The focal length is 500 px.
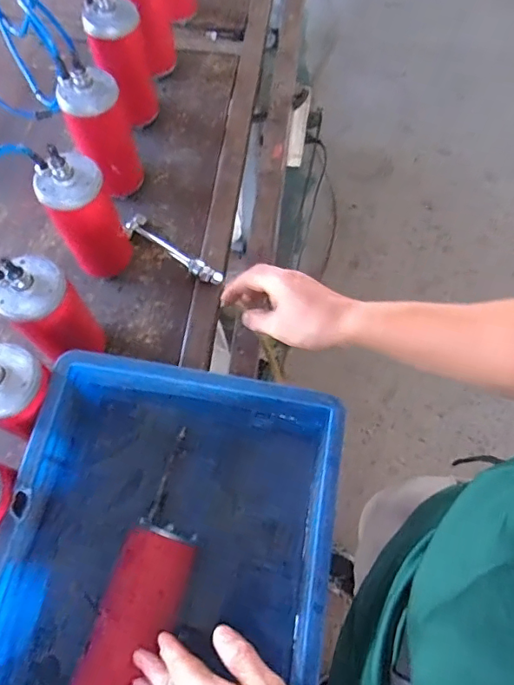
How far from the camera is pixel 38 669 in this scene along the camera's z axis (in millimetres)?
442

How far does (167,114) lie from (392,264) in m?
0.945

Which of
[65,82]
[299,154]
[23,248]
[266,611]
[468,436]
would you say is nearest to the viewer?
[266,611]

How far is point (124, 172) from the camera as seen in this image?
74.0 centimetres

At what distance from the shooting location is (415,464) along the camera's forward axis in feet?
4.443

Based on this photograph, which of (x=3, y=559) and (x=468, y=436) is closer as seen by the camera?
(x=3, y=559)

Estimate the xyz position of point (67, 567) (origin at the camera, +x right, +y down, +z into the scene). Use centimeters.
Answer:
(-17.8, 21.2, 47.0)

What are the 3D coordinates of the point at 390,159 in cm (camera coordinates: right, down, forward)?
(46.2, -63.7, 173.6)

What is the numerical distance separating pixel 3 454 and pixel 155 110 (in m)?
0.588

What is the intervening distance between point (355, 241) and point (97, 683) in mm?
1362

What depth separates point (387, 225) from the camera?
5.320 ft

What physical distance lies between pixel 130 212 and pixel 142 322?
0.182 m

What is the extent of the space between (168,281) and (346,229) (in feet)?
3.329

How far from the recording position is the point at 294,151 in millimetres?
1048

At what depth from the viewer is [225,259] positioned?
71.0cm

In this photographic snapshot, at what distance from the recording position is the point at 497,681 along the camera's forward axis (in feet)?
0.885

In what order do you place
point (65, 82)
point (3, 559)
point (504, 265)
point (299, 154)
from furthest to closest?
1. point (504, 265)
2. point (299, 154)
3. point (65, 82)
4. point (3, 559)

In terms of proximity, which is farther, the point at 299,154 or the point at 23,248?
the point at 299,154

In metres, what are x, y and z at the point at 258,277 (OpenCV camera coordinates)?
(0.001, -0.070, 0.541)

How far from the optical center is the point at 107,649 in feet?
1.484

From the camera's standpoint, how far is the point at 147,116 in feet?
2.691

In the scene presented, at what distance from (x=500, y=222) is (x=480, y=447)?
776mm

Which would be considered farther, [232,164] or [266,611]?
[232,164]
